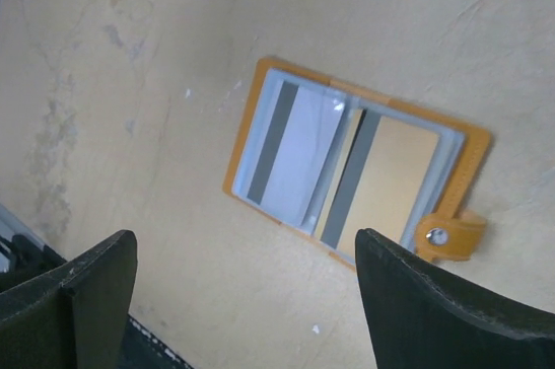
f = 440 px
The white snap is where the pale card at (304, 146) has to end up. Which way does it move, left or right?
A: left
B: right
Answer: B
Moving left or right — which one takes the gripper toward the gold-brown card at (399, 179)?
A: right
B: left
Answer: A
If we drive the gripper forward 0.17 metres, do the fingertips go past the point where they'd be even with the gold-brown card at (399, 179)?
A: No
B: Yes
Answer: B
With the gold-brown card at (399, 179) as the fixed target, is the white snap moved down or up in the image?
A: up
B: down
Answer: A
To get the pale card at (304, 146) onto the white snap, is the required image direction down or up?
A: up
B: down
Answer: B
